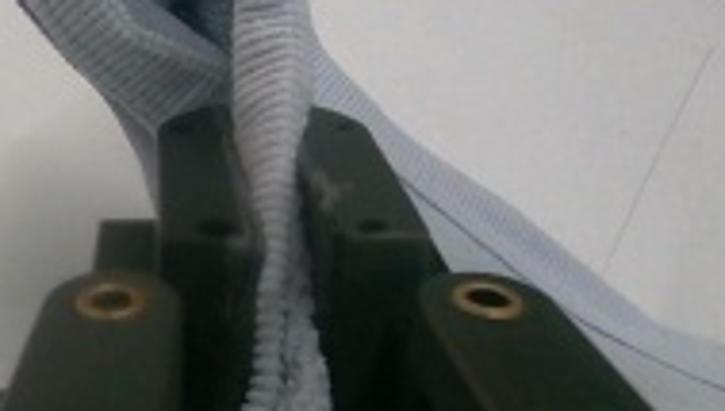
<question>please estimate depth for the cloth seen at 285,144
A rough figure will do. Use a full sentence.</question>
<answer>Measured from the camera, the cloth seen at 285,144 is 10 cm away.</answer>
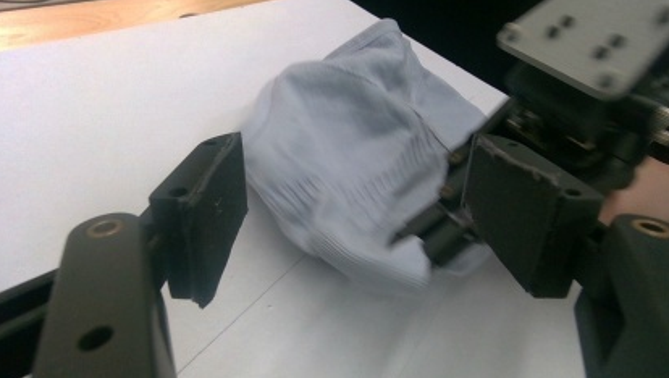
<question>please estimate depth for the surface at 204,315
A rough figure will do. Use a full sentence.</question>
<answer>Measured from the camera, the surface at 204,315 is 20 cm away.</answer>
